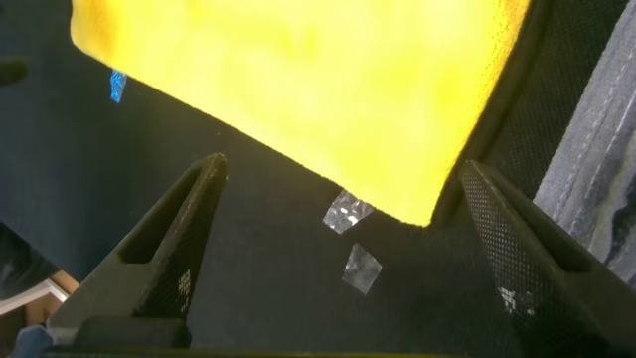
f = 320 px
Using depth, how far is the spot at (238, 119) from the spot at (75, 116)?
Approximately 17.7 centimeters
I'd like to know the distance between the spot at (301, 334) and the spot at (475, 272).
Approximately 12.1 centimeters
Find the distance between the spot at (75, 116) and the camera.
Approximately 27.3 centimeters
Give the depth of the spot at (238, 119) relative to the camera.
Approximately 19.7 centimeters
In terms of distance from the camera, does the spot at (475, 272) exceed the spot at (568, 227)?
Yes
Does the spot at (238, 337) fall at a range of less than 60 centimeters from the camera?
Yes
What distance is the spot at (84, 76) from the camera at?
Approximately 25.7 centimeters
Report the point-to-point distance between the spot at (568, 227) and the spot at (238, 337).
Approximately 22.2 centimeters
